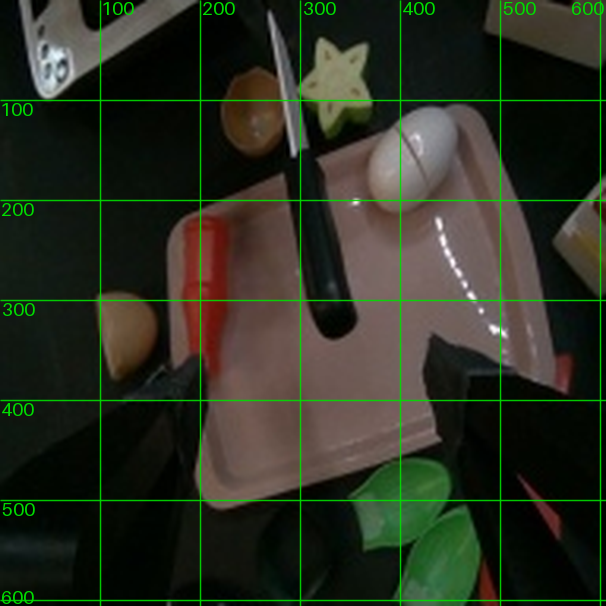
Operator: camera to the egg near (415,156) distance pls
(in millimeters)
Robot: Looking through the camera, the egg near (415,156) is about 273 mm away.
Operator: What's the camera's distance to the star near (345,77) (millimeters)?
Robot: Judging by eye, the star near (345,77) is 310 mm from the camera.
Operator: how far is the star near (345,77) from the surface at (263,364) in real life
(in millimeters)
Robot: Measured in 3D, the distance from the surface at (263,364) to the star near (345,77) is 143 mm.
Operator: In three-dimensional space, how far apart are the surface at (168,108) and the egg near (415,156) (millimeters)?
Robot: Straight-line distance, the surface at (168,108) to the egg near (415,156): 179 mm.
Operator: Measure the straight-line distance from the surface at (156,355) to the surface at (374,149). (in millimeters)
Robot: A straight line from the surface at (156,355) to the surface at (374,149) would be 162 mm long.
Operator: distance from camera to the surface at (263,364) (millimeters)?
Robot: The surface at (263,364) lies at roughly 293 mm from the camera.
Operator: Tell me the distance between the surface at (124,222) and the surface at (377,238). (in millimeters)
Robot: The surface at (124,222) and the surface at (377,238) sit about 170 mm from each other.
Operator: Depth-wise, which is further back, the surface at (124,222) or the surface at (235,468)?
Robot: Of the surface at (124,222) and the surface at (235,468), the one sitting further away is the surface at (124,222).
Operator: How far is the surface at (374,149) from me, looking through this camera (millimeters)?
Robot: The distance from the camera to the surface at (374,149) is 291 mm.
